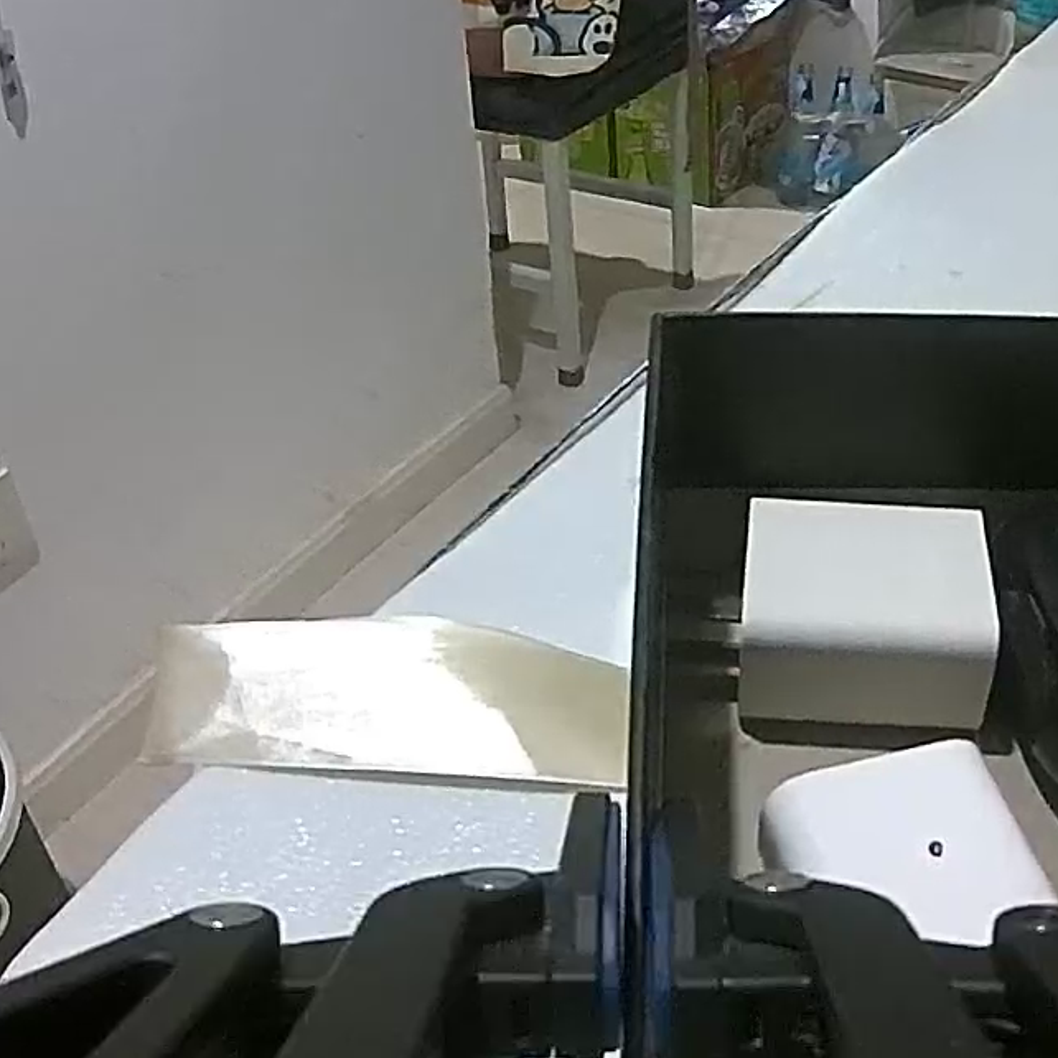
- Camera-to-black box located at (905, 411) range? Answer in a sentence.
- The black box located at (905, 411) appears at a camera distance of 26.1cm.
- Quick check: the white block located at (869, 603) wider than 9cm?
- nope
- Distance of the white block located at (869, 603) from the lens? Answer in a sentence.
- Looking through the camera, the white block located at (869, 603) is about 23.5cm away.
